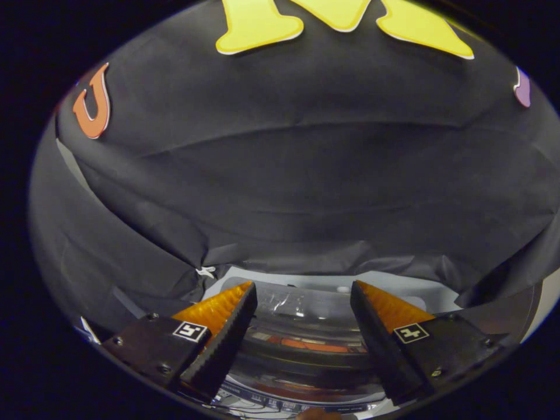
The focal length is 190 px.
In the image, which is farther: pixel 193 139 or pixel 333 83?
pixel 193 139

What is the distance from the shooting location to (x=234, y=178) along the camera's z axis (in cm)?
44.0

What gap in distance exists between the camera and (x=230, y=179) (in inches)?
17.63

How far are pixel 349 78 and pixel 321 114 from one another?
8.5 centimetres

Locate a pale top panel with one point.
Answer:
(338, 286)

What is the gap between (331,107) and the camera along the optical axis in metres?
0.238

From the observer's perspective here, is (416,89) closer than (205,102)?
Yes

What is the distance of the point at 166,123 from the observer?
29.7cm

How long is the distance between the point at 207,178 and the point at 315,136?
0.298m

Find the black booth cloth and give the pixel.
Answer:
(304,192)

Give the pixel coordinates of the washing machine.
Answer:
[304,341]

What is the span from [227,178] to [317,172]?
21.8 centimetres

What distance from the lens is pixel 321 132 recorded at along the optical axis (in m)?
0.287

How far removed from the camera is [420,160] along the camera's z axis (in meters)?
0.281

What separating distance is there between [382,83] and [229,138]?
28.7 cm

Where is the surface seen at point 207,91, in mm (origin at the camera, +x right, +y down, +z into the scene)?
(-131, -222, 230)

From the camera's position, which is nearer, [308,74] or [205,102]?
[308,74]

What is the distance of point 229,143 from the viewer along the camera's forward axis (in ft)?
1.119

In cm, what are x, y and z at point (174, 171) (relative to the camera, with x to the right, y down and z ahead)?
(-29.4, -12.0, 44.7)

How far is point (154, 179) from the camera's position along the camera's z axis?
496 mm
